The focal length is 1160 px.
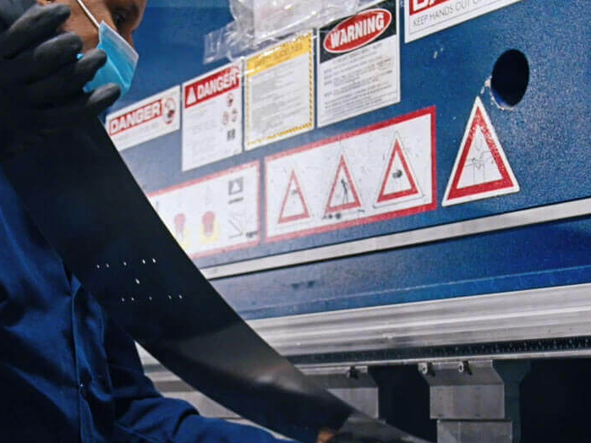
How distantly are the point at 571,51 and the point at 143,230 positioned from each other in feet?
2.01

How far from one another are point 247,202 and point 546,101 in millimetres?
701

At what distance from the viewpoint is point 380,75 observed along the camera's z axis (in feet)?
5.54

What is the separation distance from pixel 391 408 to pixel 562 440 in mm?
259

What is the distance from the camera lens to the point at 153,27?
2292 mm

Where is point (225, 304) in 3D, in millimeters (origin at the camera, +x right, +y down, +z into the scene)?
(-67, 80, 1103)

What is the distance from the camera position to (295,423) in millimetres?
1122

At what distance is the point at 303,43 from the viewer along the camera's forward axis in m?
1.84

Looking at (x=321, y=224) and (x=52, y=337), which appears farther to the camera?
(x=321, y=224)

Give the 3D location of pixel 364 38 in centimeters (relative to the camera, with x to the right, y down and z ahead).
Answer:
(10, -27, 172)

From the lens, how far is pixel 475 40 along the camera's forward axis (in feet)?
5.03

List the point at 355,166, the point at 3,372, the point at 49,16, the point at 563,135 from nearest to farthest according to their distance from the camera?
the point at 49,16
the point at 3,372
the point at 563,135
the point at 355,166

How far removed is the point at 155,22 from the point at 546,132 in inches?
42.6

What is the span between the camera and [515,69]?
149cm

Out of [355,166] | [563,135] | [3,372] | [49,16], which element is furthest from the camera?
[355,166]

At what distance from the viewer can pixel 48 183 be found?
1038mm

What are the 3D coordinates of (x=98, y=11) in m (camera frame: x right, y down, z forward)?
(-0.23, -0.24, 1.31)

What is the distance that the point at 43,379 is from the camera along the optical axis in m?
1.18

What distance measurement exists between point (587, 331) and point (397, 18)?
634 mm

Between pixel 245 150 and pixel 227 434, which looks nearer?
pixel 227 434

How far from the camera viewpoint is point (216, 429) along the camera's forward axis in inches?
58.6

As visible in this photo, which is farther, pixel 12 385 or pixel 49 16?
pixel 12 385

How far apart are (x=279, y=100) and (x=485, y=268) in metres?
0.56
